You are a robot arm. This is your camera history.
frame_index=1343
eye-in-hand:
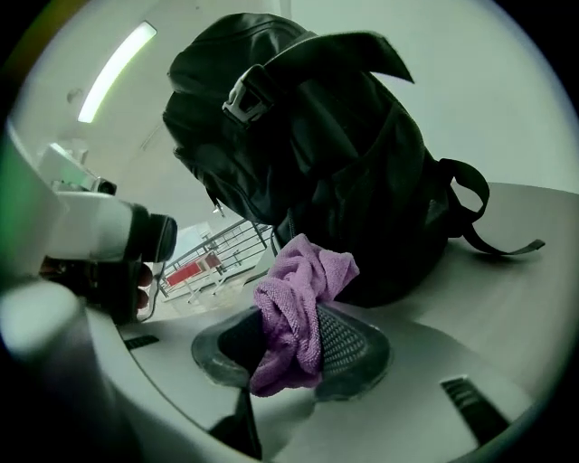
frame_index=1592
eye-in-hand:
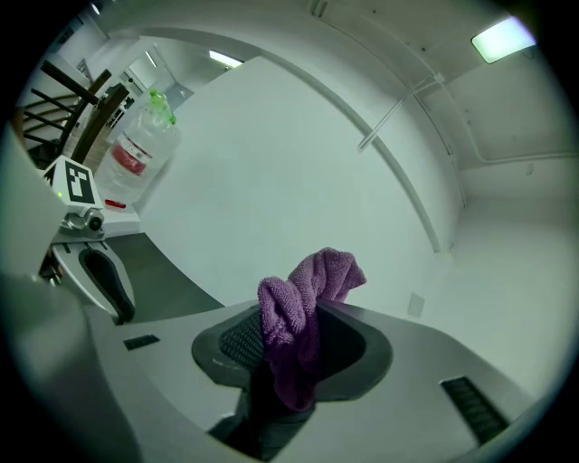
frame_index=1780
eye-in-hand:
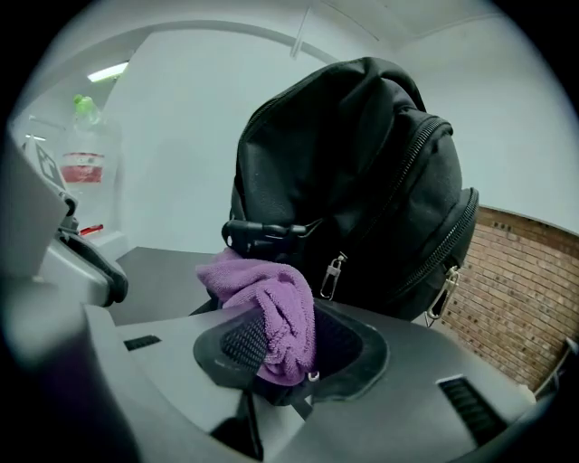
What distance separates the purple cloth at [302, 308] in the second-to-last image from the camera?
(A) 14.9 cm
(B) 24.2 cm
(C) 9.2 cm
(C) 9.2 cm
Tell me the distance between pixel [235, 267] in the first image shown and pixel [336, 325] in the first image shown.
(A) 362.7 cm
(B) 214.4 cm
(A) 362.7 cm
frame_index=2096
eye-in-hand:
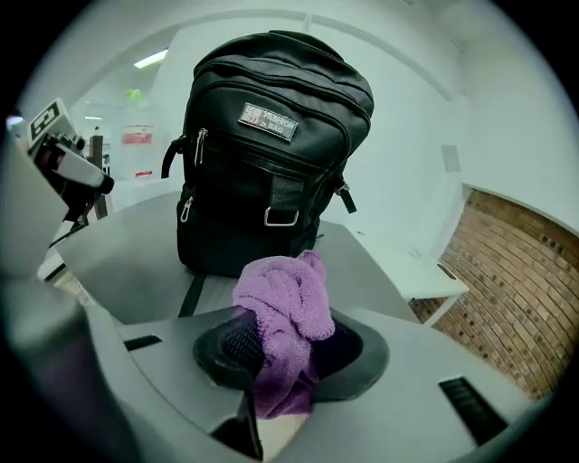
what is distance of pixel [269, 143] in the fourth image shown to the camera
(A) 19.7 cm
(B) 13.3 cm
(B) 13.3 cm
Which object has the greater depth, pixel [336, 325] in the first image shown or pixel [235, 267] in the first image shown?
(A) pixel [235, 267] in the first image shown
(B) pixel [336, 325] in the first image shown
(A) pixel [235, 267] in the first image shown
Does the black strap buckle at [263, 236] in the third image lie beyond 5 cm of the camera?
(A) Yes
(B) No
(A) Yes
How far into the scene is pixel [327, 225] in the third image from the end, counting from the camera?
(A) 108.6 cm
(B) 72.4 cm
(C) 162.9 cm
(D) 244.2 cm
(B) 72.4 cm
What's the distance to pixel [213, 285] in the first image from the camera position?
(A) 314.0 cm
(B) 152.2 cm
(A) 314.0 cm
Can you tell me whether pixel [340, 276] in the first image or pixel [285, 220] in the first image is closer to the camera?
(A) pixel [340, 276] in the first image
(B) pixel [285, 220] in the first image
(A) pixel [340, 276] in the first image
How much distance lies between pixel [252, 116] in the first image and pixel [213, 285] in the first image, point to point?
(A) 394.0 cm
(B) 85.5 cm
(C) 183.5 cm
(A) 394.0 cm
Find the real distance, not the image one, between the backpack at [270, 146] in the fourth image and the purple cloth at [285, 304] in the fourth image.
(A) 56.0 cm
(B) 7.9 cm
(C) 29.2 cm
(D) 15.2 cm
(D) 15.2 cm
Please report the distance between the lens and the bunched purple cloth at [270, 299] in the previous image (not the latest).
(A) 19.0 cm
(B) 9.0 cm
(B) 9.0 cm
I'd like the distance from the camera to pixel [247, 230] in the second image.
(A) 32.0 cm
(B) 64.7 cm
(B) 64.7 cm
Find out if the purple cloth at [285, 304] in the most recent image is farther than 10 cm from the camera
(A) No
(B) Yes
(A) No
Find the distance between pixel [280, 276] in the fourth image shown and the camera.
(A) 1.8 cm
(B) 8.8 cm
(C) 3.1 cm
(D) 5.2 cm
(B) 8.8 cm
